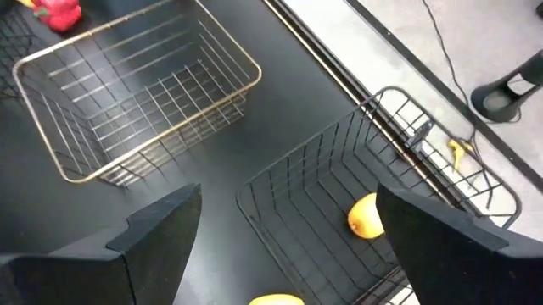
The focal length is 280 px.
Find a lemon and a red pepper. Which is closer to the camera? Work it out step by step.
Lemon: pixel (362, 219), depth: about 38.8 cm
Red pepper: pixel (59, 13), depth: about 53.5 cm
Depths: 38.8 < 53.5
Closer to the camera: lemon
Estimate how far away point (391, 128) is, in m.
0.492
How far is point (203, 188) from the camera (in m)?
0.445
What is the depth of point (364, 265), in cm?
40.6
